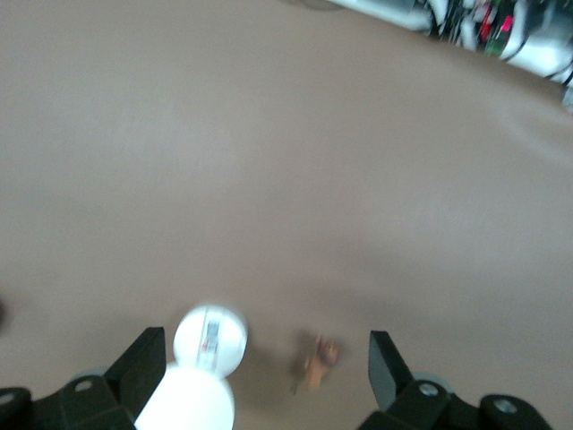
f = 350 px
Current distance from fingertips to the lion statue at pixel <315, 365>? 0.447 meters
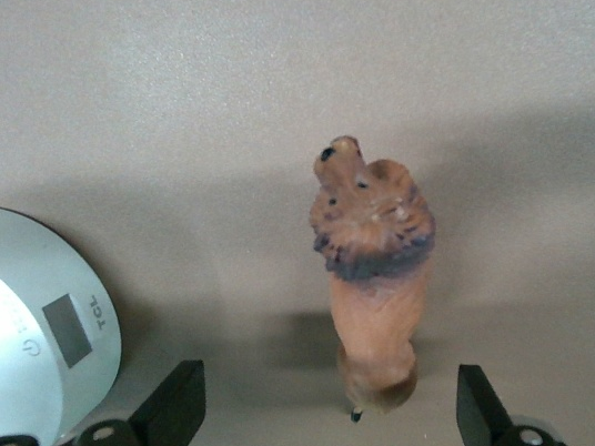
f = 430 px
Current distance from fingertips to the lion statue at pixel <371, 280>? 0.071 meters
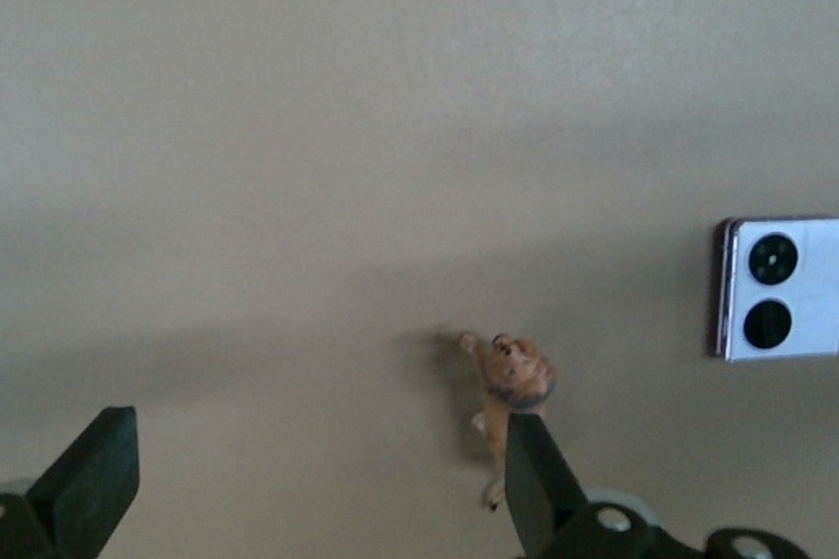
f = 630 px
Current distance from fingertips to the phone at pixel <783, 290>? 0.326 meters
